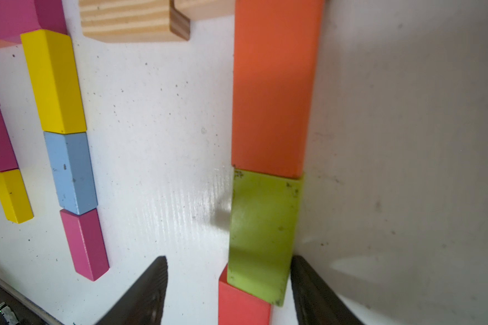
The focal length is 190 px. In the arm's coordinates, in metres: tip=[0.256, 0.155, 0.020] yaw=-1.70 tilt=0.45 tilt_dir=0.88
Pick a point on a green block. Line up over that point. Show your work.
Green block: pixel (264, 230)
Spot straight below the gripper: (229, 266)
Gap right in the image ≈ 0.018 m
Gap up in the image ≈ 0.025 m
Image right, in the arm's axes = (cos(yaw), sin(yaw)) = (cos(-1.70), sin(-1.70)) = (-0.129, -0.992)
Image up, in the arm's axes = (-sin(yaw), cos(yaw)) = (0.992, -0.129)
Move = gap right × image right + gap up × image up = 0.018 × (-0.129, -0.992) + 0.025 × (0.992, -0.129) = (0.022, -0.021) m
New position = tip + move = (0.256, 0.155) + (0.022, -0.021) = (0.278, 0.134) m
Length of the move = √(0.022² + (-0.021)²) = 0.030 m
Lined up to begin with (within 0.02 m)? 0.030 ≥ 0.02, so no
